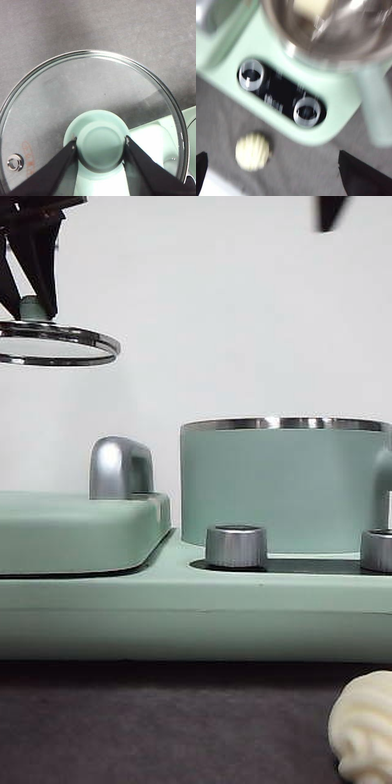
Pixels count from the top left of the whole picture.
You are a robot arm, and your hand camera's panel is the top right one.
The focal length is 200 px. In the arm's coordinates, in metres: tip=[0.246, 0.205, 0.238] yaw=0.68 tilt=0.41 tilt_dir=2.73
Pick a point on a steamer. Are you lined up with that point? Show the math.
Steamer: at (337, 32)
Where the gripper would land: (295, 130)
Gap right in the picture ≈ 0.047 m
Gap up in the picture ≈ 0.112 m
Picture right, in the arm's axes = (cos(yaw), sin(yaw)) = (cos(0.68), sin(0.68)) = (0.778, 0.629)
Picture up, in the arm's axes = (-sin(yaw), cos(yaw)) = (-0.629, 0.778)
Move = gap right × picture right + gap up × picture up = 0.047 × (0.778, 0.629) + 0.112 × (-0.629, 0.778) = (-0.034, 0.117) m
Goal = tip + move = (0.246, 0.205) + (-0.034, 0.117) = (0.212, 0.322) m
Length of the move = √((-0.034)² + 0.117²) = 0.122 m
Lined up (within 0.02 m)? 0.122 ≥ 0.02, so no
